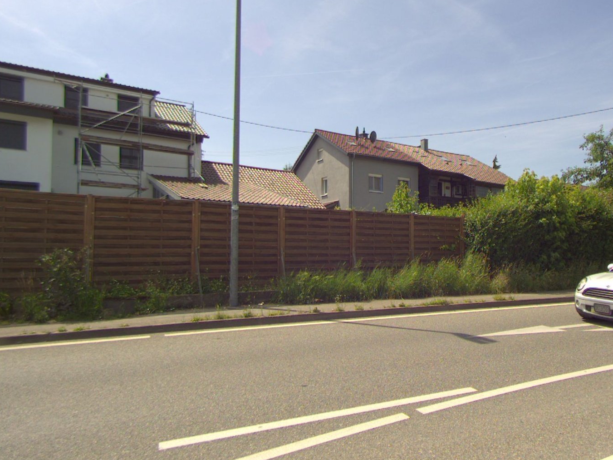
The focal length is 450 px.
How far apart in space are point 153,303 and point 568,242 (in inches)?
474

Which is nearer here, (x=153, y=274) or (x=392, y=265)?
(x=153, y=274)

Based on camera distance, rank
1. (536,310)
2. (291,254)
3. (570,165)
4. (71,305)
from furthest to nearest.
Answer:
1. (570,165)
2. (291,254)
3. (536,310)
4. (71,305)

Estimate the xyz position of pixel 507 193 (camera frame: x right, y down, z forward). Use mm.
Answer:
(5950, -1055, 12723)

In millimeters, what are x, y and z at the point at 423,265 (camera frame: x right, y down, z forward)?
(2940, 862, 10959)

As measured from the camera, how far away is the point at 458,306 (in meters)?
9.20

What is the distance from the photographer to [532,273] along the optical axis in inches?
493

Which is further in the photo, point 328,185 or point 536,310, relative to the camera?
point 328,185

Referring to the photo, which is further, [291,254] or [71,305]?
[291,254]

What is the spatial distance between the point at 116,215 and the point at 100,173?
16580mm

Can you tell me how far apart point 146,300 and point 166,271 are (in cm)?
70

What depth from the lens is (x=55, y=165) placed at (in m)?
22.9

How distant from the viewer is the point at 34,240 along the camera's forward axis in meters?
8.21

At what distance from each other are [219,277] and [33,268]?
10.4 ft

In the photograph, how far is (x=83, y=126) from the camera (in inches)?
924

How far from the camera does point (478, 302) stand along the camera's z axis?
9495 mm

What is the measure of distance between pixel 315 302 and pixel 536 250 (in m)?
7.64

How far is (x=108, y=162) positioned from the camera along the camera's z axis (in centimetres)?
2389

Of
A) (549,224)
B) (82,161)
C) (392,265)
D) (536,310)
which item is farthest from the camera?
(82,161)

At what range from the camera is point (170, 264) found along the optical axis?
915cm

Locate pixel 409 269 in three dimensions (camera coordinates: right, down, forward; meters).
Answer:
(2.49, 0.90, 10.54)

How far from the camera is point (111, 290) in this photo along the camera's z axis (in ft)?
28.2

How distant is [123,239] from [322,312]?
3968 millimetres
